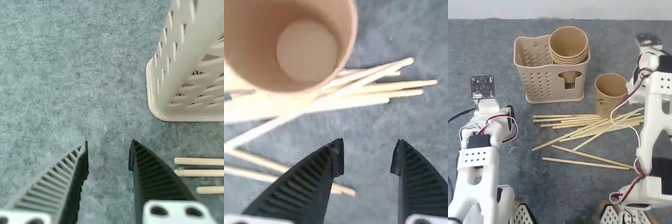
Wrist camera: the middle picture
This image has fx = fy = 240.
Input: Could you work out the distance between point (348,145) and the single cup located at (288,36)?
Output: 119 mm.
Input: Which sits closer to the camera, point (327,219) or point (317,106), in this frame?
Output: Point (317,106).
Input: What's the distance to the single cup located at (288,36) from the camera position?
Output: 212 mm.
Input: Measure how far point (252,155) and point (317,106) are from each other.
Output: 89 mm.
